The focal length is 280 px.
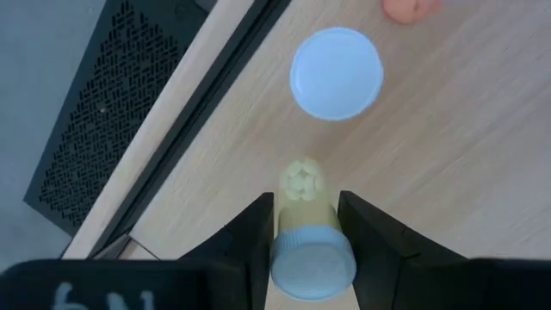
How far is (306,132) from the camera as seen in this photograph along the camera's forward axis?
14.6cm

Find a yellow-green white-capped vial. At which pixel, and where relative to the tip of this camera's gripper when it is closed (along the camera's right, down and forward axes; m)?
(303,198), offset (-0.001, -0.004, -0.013)

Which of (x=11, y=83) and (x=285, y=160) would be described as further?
(x=11, y=83)

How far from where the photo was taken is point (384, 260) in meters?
0.066

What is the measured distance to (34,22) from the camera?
100.5 centimetres

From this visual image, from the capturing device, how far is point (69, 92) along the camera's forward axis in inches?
19.78

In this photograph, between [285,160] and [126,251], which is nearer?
[285,160]

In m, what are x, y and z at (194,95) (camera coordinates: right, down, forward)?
(-0.053, -0.039, 0.179)

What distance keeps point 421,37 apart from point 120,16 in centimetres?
49.2

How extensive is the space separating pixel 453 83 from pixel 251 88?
0.315 feet

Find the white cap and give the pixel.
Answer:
[312,262]

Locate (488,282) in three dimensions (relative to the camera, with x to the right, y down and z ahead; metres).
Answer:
(0.029, 0.017, 0.037)

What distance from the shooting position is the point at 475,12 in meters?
0.117

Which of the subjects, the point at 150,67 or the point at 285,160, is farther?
the point at 150,67

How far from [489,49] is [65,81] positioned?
132.1 cm

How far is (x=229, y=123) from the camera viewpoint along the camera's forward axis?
154 mm

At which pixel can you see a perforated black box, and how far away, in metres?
(95, 113), 0.513 metres

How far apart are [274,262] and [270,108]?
0.286 feet

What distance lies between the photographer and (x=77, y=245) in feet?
0.864

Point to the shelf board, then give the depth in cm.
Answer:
(448, 155), 13.6 cm

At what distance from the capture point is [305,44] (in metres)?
0.079
